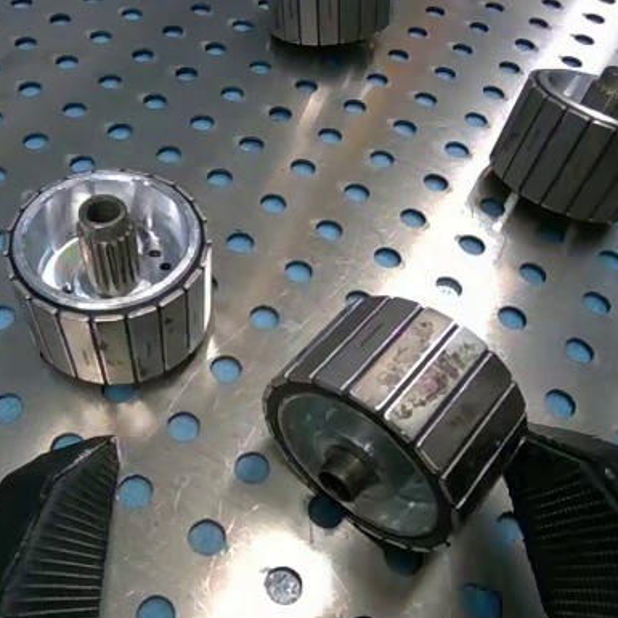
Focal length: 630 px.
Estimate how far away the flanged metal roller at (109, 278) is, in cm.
11.3
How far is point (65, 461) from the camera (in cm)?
8.9
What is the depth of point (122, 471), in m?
0.11
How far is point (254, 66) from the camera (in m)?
0.18
